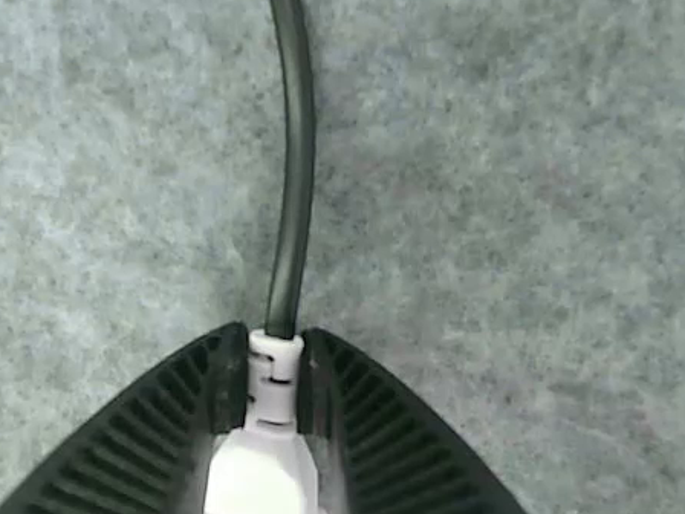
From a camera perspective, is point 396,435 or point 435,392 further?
point 435,392

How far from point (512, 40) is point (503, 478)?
0.079 m

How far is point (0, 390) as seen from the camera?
12.6cm

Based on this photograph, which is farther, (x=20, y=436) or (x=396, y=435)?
(x=20, y=436)

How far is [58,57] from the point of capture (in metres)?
0.114

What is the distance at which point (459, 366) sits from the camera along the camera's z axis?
0.126 m

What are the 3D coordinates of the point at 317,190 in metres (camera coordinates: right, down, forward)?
(-0.004, -0.012, 0.119)

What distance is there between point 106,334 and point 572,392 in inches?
3.35

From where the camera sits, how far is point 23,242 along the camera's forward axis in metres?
0.121

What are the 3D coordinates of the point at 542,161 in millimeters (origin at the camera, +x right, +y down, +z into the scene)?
(34, -16, 119)

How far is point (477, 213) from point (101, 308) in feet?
0.226

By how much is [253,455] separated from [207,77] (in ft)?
0.213

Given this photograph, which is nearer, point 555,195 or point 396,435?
point 396,435

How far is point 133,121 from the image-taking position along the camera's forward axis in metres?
0.117

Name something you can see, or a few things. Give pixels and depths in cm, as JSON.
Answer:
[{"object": "white two-prong plug", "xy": [265, 481], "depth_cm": 11.9}, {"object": "grey carpet", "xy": [3, 100], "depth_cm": 11.6}]

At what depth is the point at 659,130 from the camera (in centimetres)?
11.8

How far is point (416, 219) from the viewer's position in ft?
0.395

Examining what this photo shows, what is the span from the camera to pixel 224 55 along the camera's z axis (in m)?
0.115
